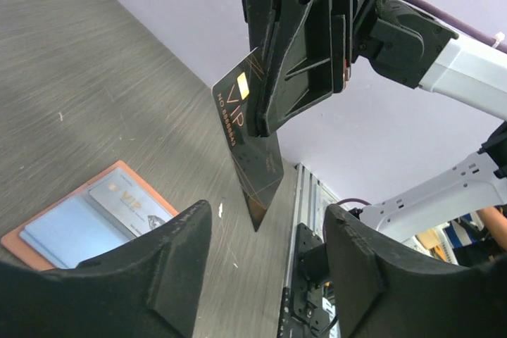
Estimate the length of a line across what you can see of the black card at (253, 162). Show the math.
Actual size ~ 8.1 cm
Endpoints: (235, 67), (264, 215)
Size in the image = sqrt((264 - 235)**2 + (215 - 67)**2) = 151 px
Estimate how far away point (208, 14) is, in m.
0.596
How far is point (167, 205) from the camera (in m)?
0.402
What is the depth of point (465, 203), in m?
0.393
